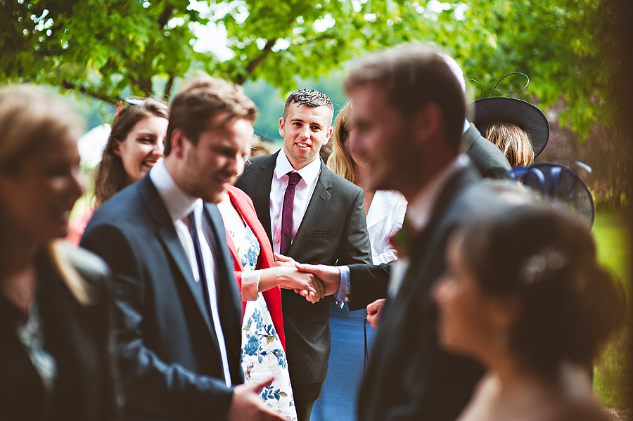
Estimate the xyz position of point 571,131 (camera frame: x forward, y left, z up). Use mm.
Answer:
(14742, -6152, 1901)

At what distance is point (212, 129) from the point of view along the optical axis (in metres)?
2.14

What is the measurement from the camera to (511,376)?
133 centimetres

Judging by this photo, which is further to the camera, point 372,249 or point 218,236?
point 372,249

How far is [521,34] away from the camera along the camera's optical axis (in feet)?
36.5

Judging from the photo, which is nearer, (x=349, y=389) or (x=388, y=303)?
(x=388, y=303)

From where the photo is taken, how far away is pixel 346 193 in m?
4.23

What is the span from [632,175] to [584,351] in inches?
20.1

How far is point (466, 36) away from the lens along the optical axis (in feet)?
29.7

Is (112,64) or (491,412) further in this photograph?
(112,64)

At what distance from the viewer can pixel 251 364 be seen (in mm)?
3523

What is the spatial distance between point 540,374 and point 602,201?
938 millimetres

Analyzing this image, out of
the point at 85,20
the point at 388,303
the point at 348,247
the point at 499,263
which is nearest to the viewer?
the point at 499,263

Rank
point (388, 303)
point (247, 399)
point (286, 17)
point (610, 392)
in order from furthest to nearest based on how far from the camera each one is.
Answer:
1. point (286, 17)
2. point (610, 392)
3. point (247, 399)
4. point (388, 303)

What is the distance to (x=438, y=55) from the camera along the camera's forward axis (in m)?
1.63

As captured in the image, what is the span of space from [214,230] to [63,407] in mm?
989

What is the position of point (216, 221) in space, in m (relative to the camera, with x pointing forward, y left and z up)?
(2.49, 0.41, -0.04)

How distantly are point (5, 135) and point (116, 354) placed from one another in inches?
30.7

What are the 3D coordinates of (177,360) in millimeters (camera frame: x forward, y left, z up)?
(2090, 475, -512)

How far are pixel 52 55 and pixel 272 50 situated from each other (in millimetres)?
3596

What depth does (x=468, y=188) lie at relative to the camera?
1507mm

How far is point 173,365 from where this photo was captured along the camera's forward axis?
6.81ft

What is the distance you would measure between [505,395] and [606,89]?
1043 mm
